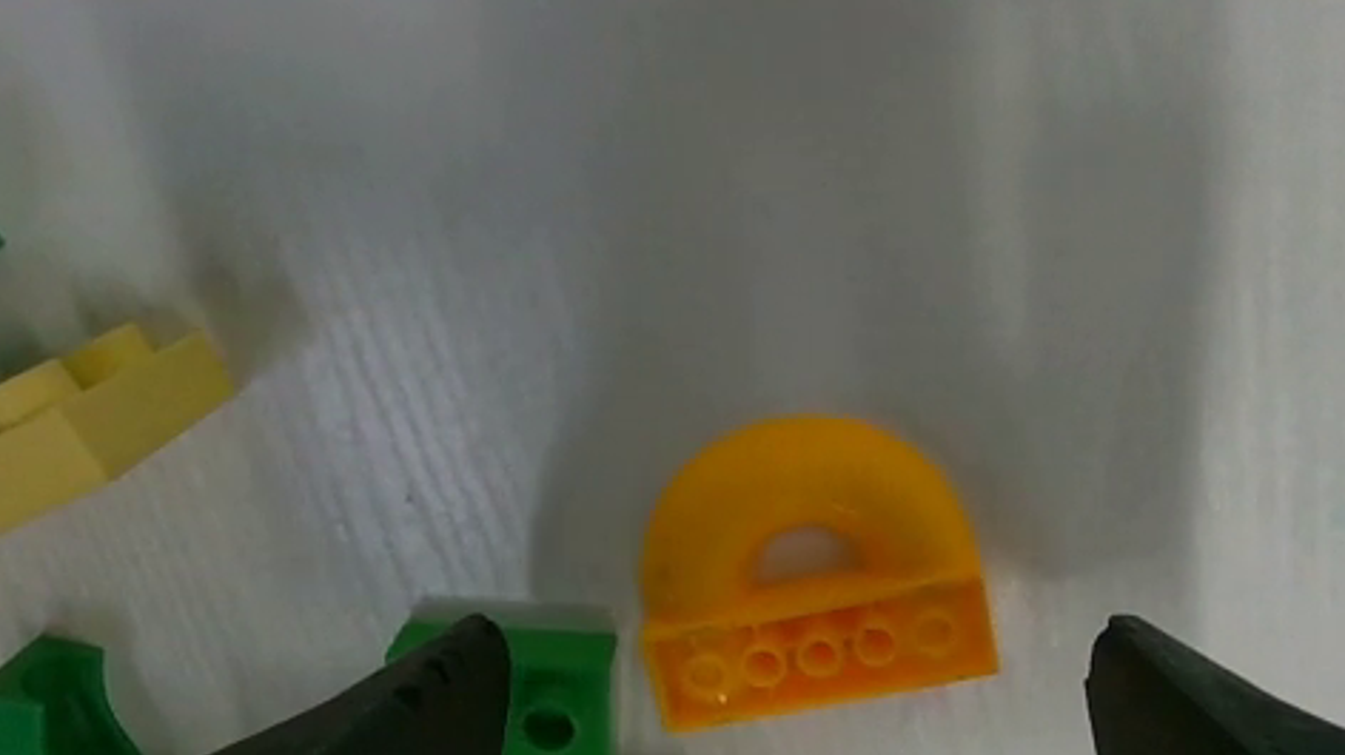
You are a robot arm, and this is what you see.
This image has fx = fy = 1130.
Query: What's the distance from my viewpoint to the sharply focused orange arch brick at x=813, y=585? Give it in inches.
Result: Maybe 6.2 inches.
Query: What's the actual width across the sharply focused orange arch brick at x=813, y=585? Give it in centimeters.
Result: My estimate is 4.7 centimeters.
